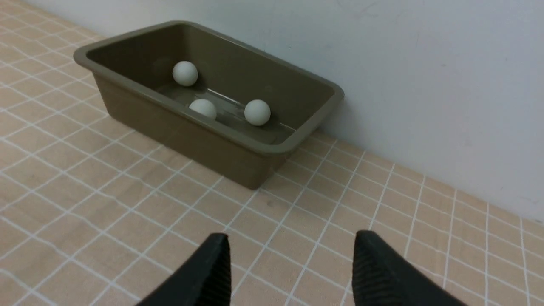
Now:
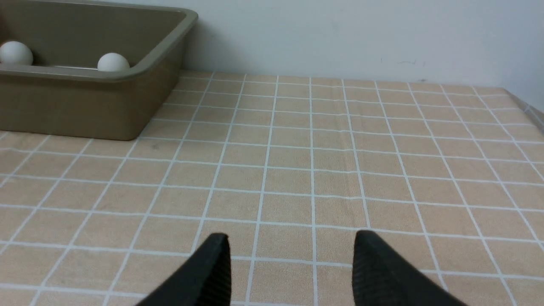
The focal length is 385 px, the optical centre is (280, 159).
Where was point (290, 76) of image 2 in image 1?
[406, 168]
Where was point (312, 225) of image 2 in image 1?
out of view
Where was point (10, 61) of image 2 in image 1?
[180, 80]
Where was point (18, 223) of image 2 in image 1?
[152, 239]
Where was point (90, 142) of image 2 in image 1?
[221, 179]
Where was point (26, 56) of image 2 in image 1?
[193, 77]
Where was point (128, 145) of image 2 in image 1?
[249, 193]
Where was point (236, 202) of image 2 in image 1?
[322, 291]
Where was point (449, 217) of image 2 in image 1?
out of view
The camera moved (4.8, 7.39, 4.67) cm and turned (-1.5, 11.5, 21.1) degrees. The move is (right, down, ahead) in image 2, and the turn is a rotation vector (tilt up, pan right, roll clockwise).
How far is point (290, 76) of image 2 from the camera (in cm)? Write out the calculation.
In image 1: (406, 168)
Lens distortion: small
Without the rotation = (406, 168) rotated by (1.5, -11.5, -21.1) degrees = (320, 128)
Parallax in y = 128 - 76 = 52 px
Pixels from centre = 128 - 159 = -31 px
Depth = (focal length · move down - pixels from centre · move ahead) / parallax = (385 · 7.39 - (-31) · 4.67) / 52 = (2845.15 - (-144.77)) / 52 = 2989.92 / 52 = 57.5 cm
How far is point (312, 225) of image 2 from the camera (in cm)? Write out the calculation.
In image 1: out of view, so can't triangulate
Depth ≈ 33.4 cm
